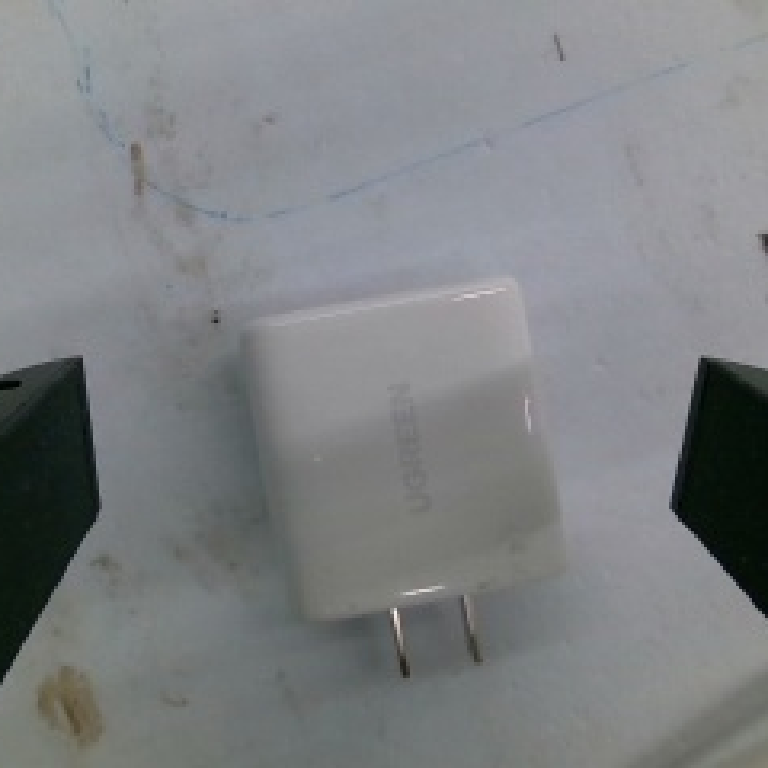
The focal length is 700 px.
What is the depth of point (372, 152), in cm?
13.7
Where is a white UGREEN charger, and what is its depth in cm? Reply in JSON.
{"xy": [392, 376], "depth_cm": 11.0}
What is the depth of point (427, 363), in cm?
11.0
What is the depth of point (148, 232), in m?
0.137
